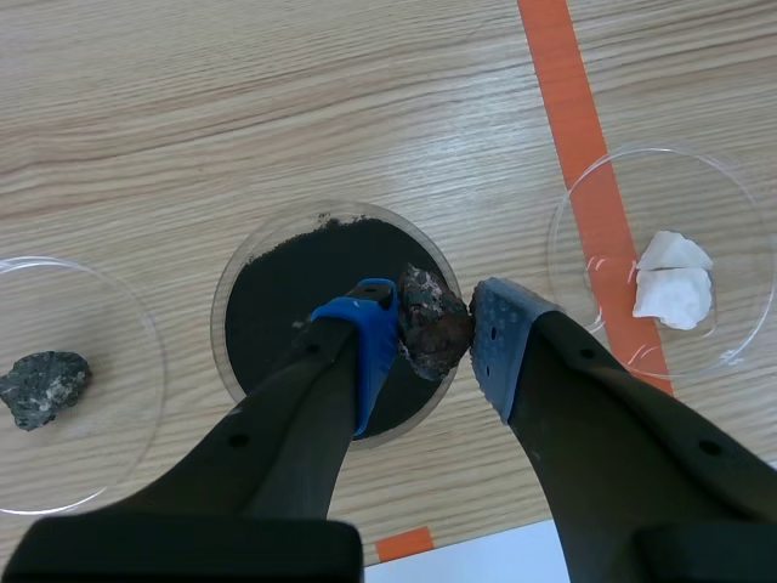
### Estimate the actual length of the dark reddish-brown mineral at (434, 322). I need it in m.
Around 0.033 metres, longest side.

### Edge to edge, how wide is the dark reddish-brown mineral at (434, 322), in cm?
My estimate is 2.2 centimetres.

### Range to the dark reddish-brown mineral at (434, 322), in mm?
139 millimetres or so.

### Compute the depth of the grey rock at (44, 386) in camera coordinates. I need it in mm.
Approximately 162 millimetres.

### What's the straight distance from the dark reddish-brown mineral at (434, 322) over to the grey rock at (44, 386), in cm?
The distance is about 13.6 centimetres.

